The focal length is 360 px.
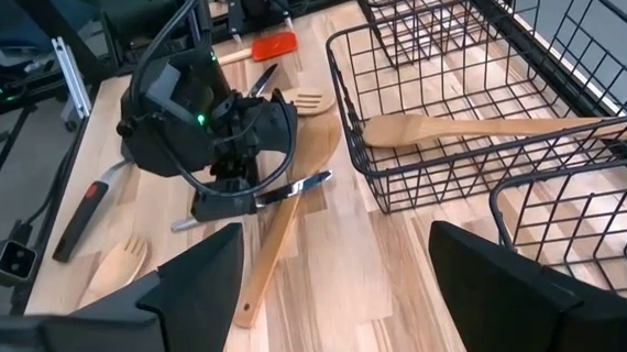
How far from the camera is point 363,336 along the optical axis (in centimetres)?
34.0

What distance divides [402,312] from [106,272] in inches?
14.26

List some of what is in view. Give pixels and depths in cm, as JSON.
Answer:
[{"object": "knife", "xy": [301, 185], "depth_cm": 44.8}]

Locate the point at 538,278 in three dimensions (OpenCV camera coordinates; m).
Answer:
(0.044, 0.020, 0.069)

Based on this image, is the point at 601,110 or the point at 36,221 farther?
the point at 36,221

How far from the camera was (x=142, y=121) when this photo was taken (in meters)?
0.249

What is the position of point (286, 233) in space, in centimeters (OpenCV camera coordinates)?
(-3.2, 6.8, 42.1)

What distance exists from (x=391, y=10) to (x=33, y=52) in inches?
87.06

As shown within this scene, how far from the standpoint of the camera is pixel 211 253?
0.267 ft

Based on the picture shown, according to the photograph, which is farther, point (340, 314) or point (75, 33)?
point (75, 33)

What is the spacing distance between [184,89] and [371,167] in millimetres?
254

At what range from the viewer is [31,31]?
192.2 centimetres

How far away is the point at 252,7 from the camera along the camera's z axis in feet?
2.238

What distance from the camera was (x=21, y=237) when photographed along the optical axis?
0.477 m

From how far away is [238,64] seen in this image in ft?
2.159

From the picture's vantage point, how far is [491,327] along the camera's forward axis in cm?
7.8

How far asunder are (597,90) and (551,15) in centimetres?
180.1

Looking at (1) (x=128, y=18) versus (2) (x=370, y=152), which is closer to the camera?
(1) (x=128, y=18)
